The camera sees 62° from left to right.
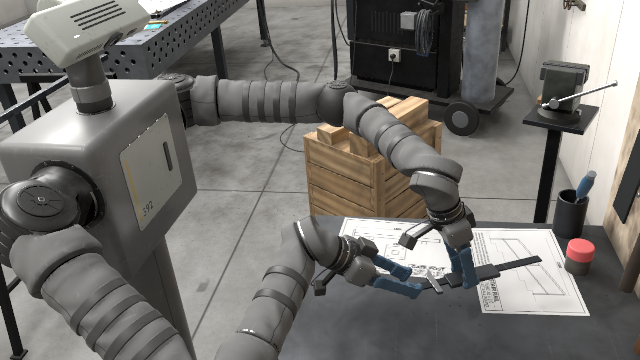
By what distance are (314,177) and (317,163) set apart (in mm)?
78

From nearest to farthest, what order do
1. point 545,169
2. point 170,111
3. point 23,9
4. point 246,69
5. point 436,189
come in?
point 436,189
point 170,111
point 545,169
point 246,69
point 23,9

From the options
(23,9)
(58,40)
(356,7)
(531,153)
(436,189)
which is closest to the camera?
(58,40)

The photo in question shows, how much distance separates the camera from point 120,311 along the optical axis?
28.26 inches

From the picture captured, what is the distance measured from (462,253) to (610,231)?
51.1 cm

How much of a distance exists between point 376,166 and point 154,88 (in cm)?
105.5

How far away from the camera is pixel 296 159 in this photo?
352.9 cm

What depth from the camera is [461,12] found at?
11.609 ft

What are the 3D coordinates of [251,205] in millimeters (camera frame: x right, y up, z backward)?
(-393, -146, -3079)

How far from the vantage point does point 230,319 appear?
2.30m

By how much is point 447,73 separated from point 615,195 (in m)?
2.50

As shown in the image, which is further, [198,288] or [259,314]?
[198,288]

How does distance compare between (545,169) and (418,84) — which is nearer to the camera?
(545,169)

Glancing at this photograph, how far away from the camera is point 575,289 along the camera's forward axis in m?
1.14

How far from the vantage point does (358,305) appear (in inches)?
45.01

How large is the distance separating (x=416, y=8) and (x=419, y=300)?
2.86 metres

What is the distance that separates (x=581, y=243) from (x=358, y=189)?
995 millimetres

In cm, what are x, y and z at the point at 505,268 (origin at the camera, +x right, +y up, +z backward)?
(38.4, -18.3, -111.0)

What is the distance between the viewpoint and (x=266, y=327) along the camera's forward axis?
0.79 meters

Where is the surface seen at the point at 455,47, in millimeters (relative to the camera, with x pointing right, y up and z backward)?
(910, 890, -3604)

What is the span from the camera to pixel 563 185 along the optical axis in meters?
3.04

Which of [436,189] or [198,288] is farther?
[198,288]

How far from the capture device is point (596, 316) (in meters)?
1.07
